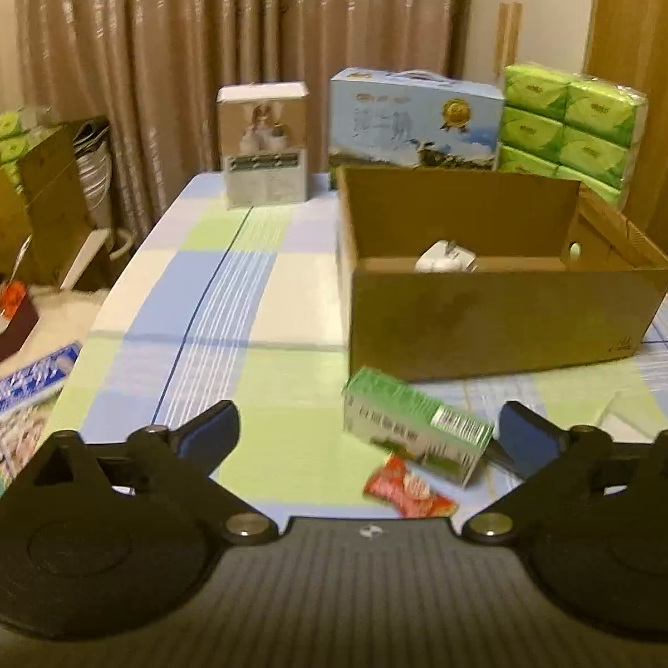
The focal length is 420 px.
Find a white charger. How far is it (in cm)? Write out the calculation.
Location: (445, 256)
Edge pixels: (420, 256), (476, 256)
Apparent span = 476 − 420 = 56 px
Real span ≈ 7.2 cm
Distance from the camera = focal length × real span / apparent span = 420 × 7.2 / 56 = 54.0 cm
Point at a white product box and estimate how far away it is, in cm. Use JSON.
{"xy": [265, 145], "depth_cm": 58.3}
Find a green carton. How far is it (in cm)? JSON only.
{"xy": [415, 432], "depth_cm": 29.4}
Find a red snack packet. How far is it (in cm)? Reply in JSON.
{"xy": [409, 490], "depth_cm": 28.7}
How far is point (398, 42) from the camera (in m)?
1.297
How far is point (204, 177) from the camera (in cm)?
73.7
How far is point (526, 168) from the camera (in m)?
0.740
